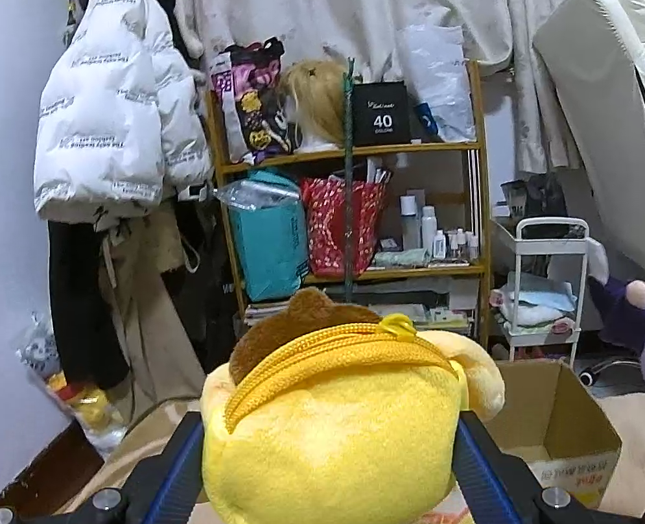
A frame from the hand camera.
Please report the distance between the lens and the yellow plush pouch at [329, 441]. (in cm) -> 8.9 cm.
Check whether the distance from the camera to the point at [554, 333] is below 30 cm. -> No.
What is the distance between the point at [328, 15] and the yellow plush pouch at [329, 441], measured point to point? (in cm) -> 127.6 cm.
